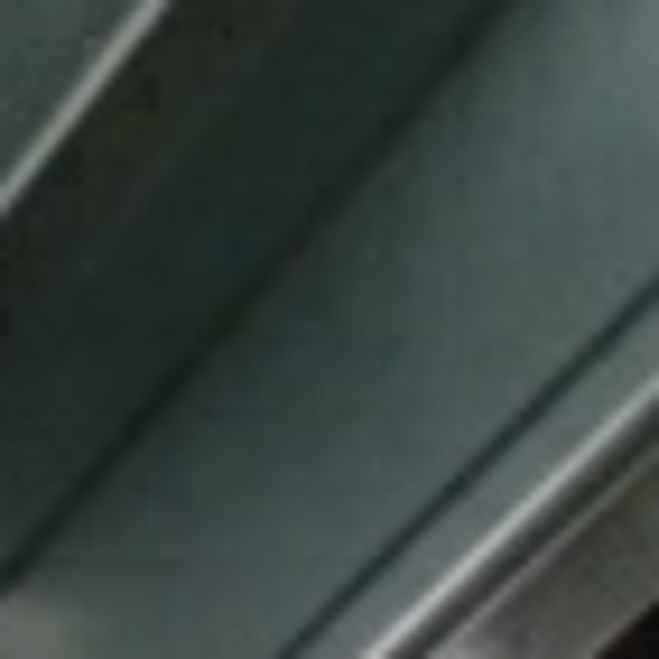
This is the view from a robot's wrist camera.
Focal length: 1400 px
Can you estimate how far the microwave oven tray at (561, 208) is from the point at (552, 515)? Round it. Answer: 3 cm
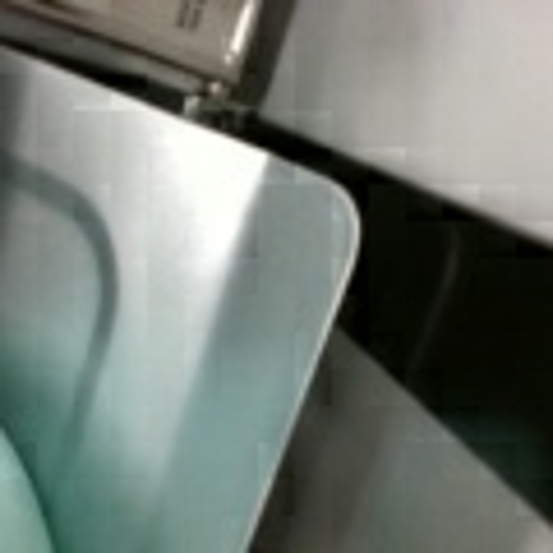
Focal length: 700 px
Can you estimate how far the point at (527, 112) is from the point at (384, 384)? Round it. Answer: 7 cm
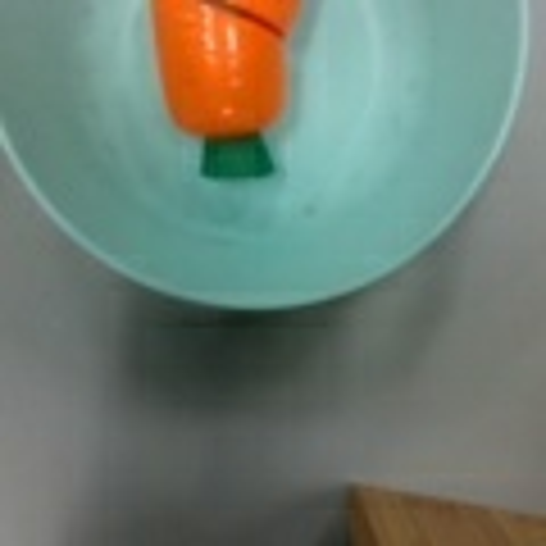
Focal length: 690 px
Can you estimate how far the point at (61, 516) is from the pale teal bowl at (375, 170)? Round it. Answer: 15 cm
